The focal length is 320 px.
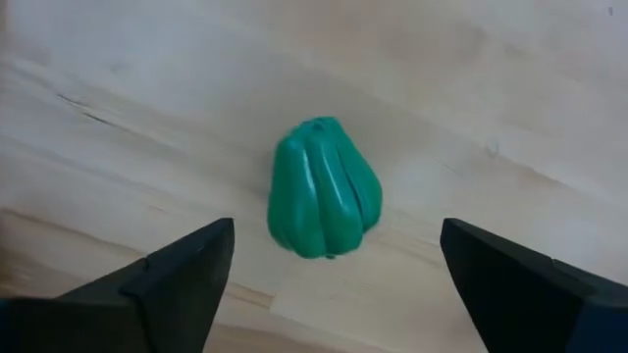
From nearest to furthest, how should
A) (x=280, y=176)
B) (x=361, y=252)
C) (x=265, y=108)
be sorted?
(x=280, y=176)
(x=265, y=108)
(x=361, y=252)

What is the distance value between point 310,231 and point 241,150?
0.182 feet

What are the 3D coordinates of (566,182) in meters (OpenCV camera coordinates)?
(0.127, 0.002, 0.160)

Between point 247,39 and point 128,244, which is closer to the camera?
point 247,39

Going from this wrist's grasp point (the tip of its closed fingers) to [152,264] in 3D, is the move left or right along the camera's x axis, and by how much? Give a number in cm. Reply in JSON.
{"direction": "left", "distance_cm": 4.6}

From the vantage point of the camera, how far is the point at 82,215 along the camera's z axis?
0.154 metres

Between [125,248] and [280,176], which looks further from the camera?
[125,248]

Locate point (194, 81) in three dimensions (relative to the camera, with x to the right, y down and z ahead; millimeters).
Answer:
(-53, -42, 138)

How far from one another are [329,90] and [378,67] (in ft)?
0.078

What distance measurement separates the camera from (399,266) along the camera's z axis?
0.170m

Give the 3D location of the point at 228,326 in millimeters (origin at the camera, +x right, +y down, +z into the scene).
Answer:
(-49, 82, 176)

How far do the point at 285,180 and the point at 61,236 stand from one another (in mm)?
125

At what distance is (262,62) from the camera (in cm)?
13.7

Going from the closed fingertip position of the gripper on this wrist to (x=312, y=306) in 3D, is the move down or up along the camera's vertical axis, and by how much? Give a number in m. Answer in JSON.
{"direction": "down", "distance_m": 0.051}

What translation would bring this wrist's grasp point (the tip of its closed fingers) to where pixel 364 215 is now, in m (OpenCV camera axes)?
(0.008, -0.006, 0.009)

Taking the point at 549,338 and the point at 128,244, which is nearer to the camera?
the point at 549,338

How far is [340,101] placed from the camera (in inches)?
5.63

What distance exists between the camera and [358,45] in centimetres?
13.6

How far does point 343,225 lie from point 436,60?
0.085 metres

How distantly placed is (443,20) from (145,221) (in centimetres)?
16.6

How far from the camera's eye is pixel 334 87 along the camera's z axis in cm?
14.1

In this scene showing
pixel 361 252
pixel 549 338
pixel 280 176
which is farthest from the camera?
pixel 361 252

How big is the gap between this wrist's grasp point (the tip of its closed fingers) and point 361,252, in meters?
0.061

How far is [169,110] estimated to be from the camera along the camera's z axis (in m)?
0.141

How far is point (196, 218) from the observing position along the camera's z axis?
0.157 m

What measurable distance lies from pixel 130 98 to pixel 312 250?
0.104 metres

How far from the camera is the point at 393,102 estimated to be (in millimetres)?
144
